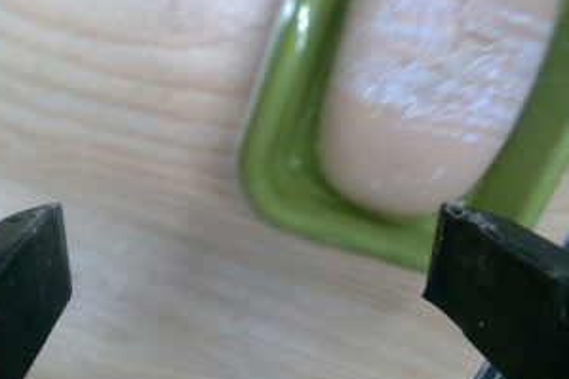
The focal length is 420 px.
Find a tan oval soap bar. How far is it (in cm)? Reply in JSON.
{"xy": [444, 46], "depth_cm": 12.8}
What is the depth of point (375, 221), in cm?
14.8
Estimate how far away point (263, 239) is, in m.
0.163
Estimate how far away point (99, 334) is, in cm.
17.2
